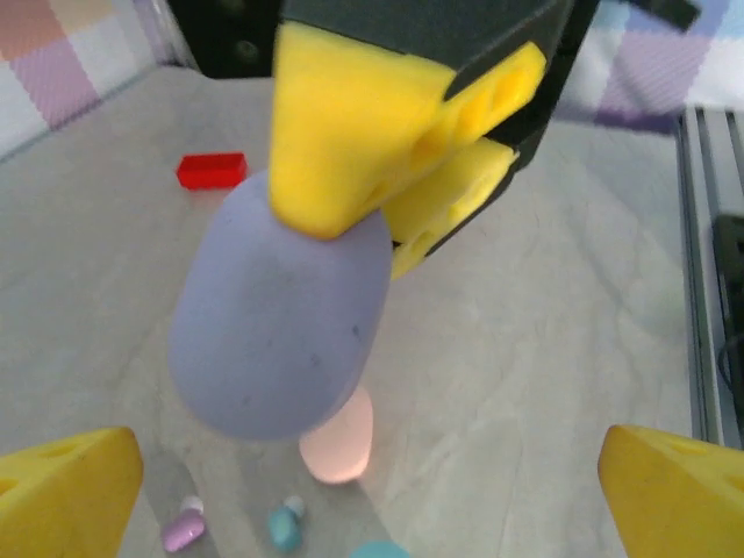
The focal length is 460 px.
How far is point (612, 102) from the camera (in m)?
0.561
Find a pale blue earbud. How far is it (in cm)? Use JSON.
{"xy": [286, 524], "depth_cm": 23.5}
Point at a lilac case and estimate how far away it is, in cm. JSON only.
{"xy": [286, 324], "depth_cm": 8.7}
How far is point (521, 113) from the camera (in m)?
0.132
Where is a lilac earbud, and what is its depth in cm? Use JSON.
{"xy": [184, 530], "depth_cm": 23.6}
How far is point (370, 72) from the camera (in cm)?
7.8
